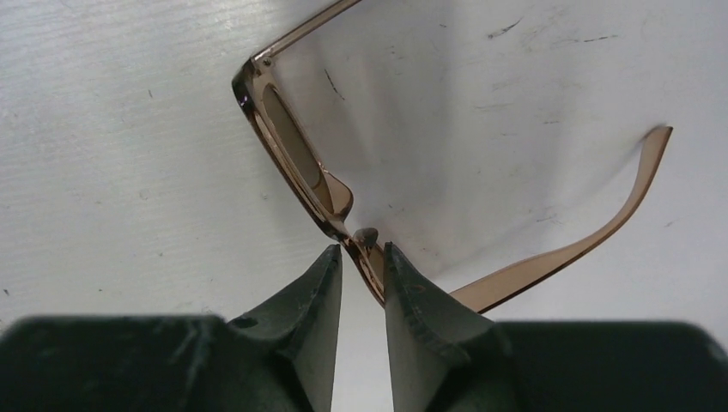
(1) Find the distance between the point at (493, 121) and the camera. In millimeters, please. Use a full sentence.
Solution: From where the picture was taken, the point at (493, 121) is about 161 mm away.
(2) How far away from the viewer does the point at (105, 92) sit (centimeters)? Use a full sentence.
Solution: The distance from the camera to the point at (105, 92) is 13.4 cm.
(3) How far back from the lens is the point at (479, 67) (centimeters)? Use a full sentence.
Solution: The point at (479, 67) lies at roughly 14.8 cm from the camera.
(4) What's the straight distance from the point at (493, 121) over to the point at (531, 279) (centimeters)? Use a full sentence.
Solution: The segment joining the point at (493, 121) and the point at (531, 279) has a length of 9.5 cm.
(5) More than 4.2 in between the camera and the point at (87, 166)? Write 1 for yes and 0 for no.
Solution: 1
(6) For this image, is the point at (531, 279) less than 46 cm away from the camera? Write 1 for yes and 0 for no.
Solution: 1
